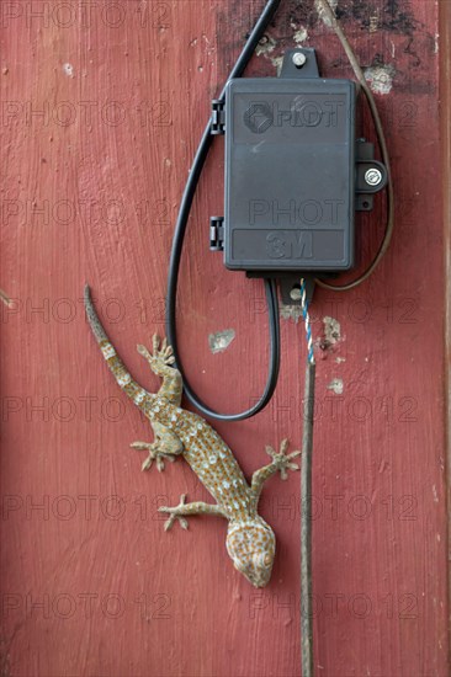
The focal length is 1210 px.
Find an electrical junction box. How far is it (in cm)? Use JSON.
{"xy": [292, 172], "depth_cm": 76.6}
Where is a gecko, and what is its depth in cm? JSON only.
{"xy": [200, 457], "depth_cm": 81.5}
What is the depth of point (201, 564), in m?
0.823
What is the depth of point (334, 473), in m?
0.819
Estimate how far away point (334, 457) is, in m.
0.819
